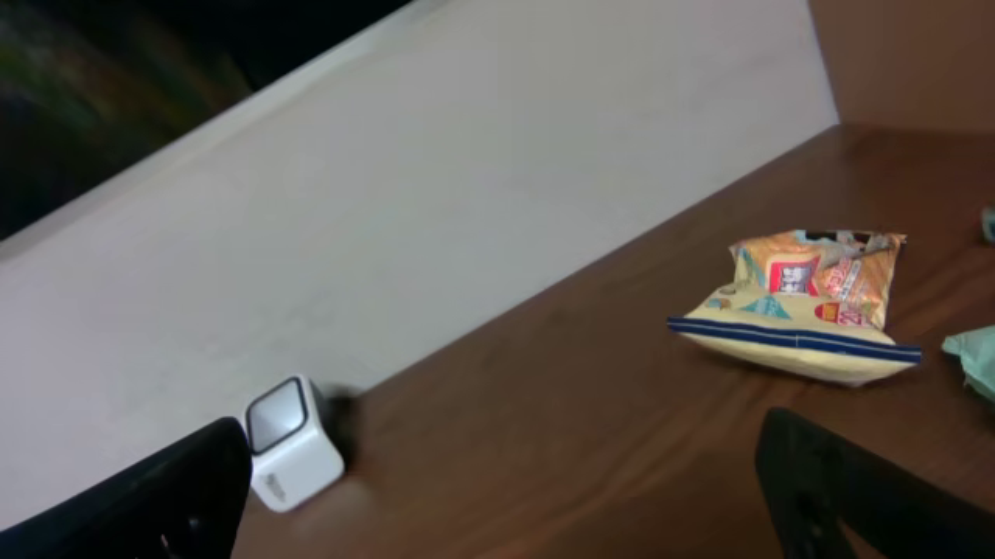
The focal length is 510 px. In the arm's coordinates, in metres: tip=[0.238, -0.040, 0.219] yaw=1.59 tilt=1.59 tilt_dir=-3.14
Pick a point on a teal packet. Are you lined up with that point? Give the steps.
Teal packet: pixel (972, 343)
Spot straight below the gripper: below the picture
Error right in the picture ≈ 0.209 m
Error up in the picture ≈ 0.186 m
Picture right, in the arm's axes = (cos(yaw), sin(yaw)) = (cos(1.59), sin(1.59)) = (-0.019, 1.000)
Picture up, in the arm's axes = (-sin(yaw), cos(yaw)) = (-1.000, -0.019)
Move = error right · picture right + error up · picture up = 0.209 · (-0.019, 1.000) + 0.186 · (-1.000, -0.019) = (-0.190, 0.205) m
New position = tip + move = (0.238, -0.040) + (-0.190, 0.205) = (0.048, 0.165) m
Distance to move = √((-0.190)² + 0.205²) = 0.280 m
Lined up (within 0.02 m)? 0.280 ≥ 0.02, so no
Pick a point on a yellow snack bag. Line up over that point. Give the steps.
Yellow snack bag: pixel (810, 336)
Spot straight below the gripper: below the picture
Error right in the picture ≈ 0.133 m
Error up in the picture ≈ 0.204 m
Picture right, in the arm's axes = (cos(yaw), sin(yaw)) = (cos(1.59), sin(1.59)) = (-0.019, 1.000)
Picture up, in the arm's axes = (-sin(yaw), cos(yaw)) = (-1.000, -0.019)
Move = error right · picture right + error up · picture up = 0.133 · (-0.019, 1.000) + 0.204 · (-1.000, -0.019) = (-0.207, 0.129) m
New position = tip + move = (0.238, -0.040) + (-0.207, 0.129) = (0.031, 0.089) m
Distance to move = √((-0.207)² + 0.129²) = 0.244 m
Lined up already (within 0.02 m)? 0.244 ≥ 0.02, so no
